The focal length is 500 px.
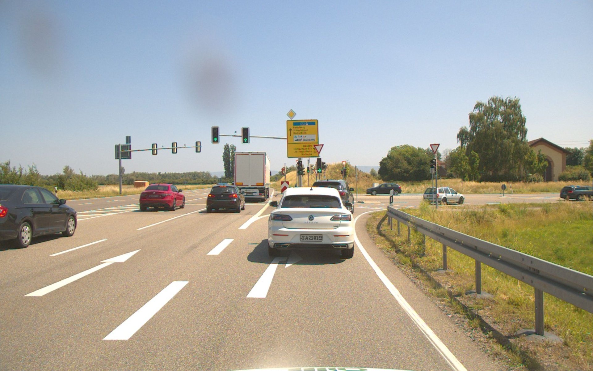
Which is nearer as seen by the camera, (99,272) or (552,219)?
(99,272)

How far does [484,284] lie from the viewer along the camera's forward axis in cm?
733

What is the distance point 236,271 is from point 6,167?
38860 millimetres

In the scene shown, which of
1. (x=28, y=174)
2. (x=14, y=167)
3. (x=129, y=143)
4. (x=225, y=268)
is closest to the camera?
(x=225, y=268)

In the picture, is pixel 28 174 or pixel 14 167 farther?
pixel 28 174

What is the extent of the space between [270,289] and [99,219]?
53.4ft

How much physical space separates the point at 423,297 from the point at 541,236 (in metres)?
24.6

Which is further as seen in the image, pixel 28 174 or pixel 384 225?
pixel 28 174

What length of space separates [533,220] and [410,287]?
3064 cm

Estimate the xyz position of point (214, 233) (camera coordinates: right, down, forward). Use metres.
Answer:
(-2.68, 1.50, 15.44)

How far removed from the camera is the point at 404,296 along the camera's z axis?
6783 millimetres

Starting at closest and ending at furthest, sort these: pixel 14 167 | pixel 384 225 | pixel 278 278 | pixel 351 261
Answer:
pixel 278 278, pixel 351 261, pixel 384 225, pixel 14 167

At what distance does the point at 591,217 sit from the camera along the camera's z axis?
3675cm

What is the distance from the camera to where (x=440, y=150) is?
36.3 meters

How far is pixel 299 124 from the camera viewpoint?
41591mm

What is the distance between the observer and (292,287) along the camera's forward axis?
7.48 m

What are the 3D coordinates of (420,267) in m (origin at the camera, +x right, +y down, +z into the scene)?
(2.22, 1.51, 9.28)

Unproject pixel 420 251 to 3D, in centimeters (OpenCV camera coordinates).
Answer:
(276, 153, 1160)

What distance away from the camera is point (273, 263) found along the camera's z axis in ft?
31.7

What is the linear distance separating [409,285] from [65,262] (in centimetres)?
671

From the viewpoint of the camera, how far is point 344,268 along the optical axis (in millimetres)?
9120

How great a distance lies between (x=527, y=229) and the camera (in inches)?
1247

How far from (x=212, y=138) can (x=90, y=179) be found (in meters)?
24.8
